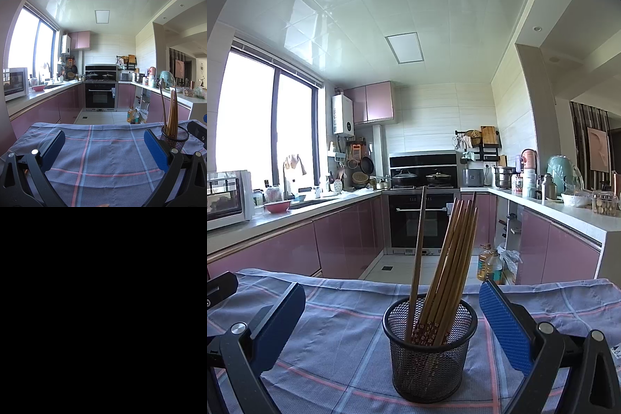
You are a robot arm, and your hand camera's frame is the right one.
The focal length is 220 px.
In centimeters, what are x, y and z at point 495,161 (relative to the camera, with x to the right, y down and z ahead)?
(112.7, -63.4, 275.6)

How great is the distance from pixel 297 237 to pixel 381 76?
2366 mm

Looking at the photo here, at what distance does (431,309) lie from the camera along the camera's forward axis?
0.189m

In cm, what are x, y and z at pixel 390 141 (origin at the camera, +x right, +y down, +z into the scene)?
(-32.3, -94.9, 297.0)

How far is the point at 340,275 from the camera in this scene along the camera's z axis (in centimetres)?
144.1

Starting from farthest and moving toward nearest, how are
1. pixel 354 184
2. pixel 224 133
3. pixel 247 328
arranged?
pixel 354 184
pixel 224 133
pixel 247 328

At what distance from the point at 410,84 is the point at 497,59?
132.4 centimetres

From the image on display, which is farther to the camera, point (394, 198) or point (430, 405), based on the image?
point (394, 198)

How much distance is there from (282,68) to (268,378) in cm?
238.5

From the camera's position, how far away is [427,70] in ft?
7.594

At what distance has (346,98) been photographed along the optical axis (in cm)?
248.7

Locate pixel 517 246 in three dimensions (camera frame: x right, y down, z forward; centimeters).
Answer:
(86.4, 30.5, 159.9)

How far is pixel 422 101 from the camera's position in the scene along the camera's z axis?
9.272 feet

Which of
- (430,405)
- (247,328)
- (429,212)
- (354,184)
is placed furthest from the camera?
(354,184)

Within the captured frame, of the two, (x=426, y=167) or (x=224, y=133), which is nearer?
(x=224, y=133)

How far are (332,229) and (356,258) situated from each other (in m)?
0.516

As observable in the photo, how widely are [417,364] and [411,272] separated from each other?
200.4cm

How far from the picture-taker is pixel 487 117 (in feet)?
8.986

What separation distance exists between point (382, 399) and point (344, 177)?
2666 millimetres

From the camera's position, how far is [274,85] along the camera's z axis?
1489mm

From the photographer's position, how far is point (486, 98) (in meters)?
2.694

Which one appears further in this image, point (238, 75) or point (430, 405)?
point (238, 75)

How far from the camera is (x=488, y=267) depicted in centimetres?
171.7
